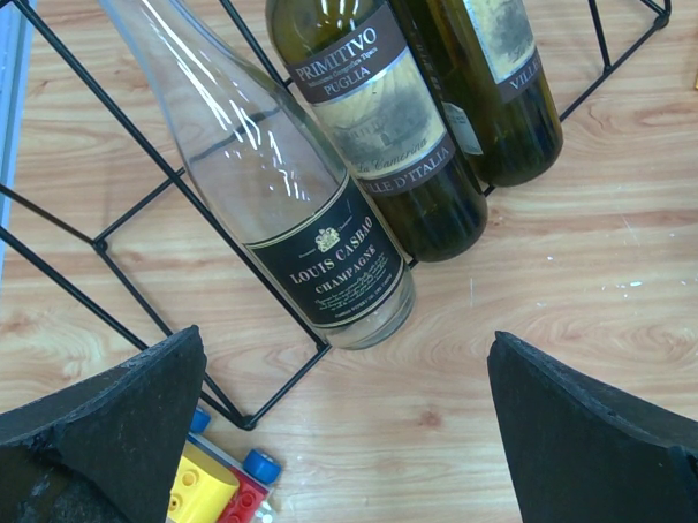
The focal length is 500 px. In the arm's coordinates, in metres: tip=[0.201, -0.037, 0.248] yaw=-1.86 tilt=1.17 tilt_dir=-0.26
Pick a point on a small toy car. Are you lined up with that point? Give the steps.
Small toy car: pixel (215, 490)
Spot straight below the gripper: (359, 390)
Gap right in the image ≈ -0.081 m
Gap up in the image ≈ -0.064 m
Image right, in the arm's axes = (cos(yaw), sin(yaw)) = (cos(-1.86), sin(-1.86)) = (-0.285, -0.958)
Image up, in the arm's axes = (-sin(yaw), cos(yaw)) = (0.958, -0.285)
Move = gap right * image right + gap up * image up = -0.081 * (-0.285, -0.958) + (-0.064) * (0.958, -0.285) = (-0.038, 0.096) m
New position = tip + move = (0.201, -0.037) + (-0.038, 0.096) = (0.163, 0.059) m
Length of the move = sqrt((-0.038)^2 + 0.096^2) = 0.103 m
Lined up (within 0.02 m)? 0.103 >= 0.02, so no
